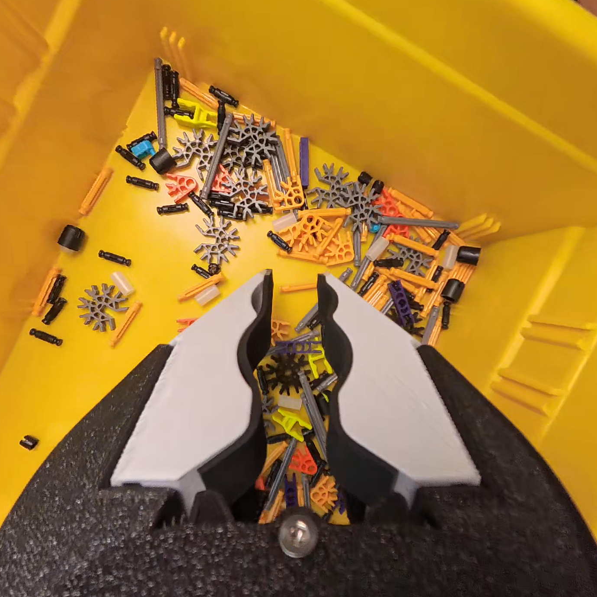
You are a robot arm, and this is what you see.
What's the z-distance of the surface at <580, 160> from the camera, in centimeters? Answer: About 10.6 cm.
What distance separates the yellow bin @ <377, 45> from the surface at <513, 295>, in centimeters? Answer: About 10.6 cm.
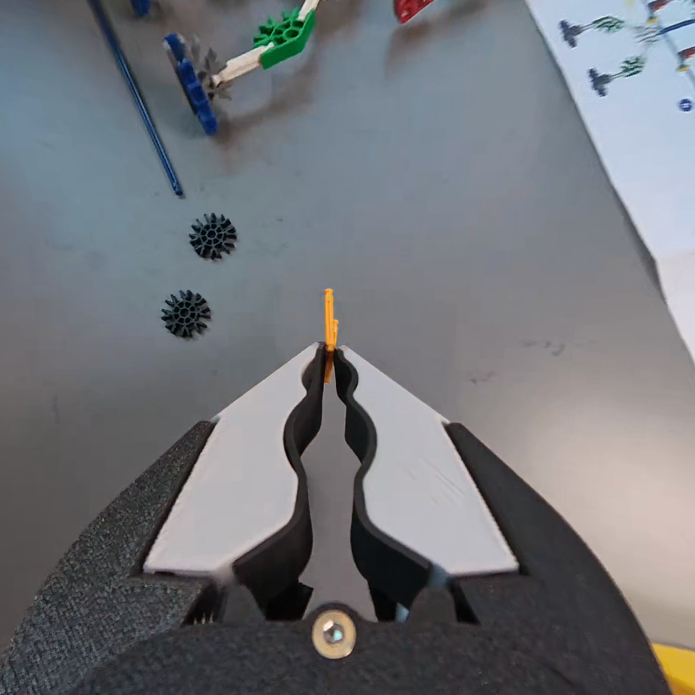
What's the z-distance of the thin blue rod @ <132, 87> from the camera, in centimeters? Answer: About 21.2 cm.
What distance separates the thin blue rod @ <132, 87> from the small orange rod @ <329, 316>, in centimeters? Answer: About 17.4 cm.
